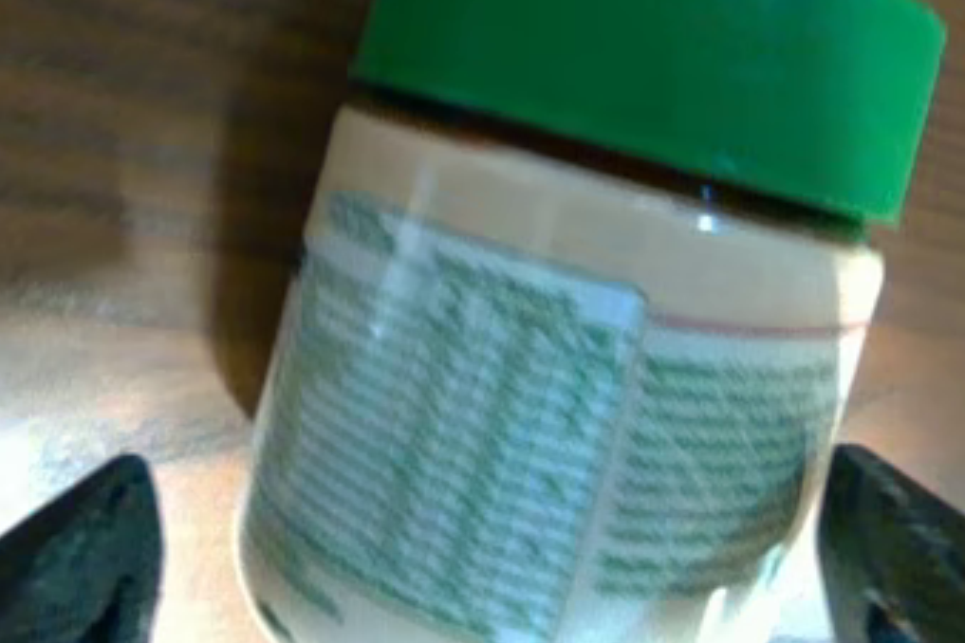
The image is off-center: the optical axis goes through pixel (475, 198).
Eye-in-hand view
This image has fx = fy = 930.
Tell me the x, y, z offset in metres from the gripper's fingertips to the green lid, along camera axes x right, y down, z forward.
0.010, -0.051, -0.011

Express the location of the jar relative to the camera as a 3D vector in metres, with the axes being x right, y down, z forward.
0.013, -0.004, 0.085

